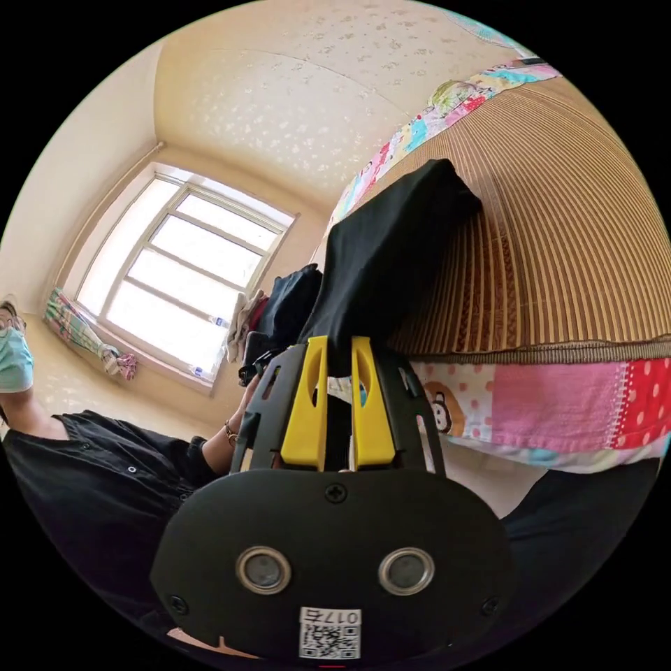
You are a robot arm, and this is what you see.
In camera coordinates, the surface at x=291, y=244 has a depth of 1.93 meters.
Seen from the camera, the surface at x=341, y=178 lies at a depth of 1.56 meters.
Looking through the camera, the surface at x=227, y=403 is about 1.71 meters away.
The surface at x=330, y=184 has a depth from the camera of 1.66 meters.
Measured from the camera, the surface at x=203, y=343 is 1.73 meters away.
As the crow flies, the surface at x=291, y=244 to the surface at x=330, y=184 is 0.79 meters.
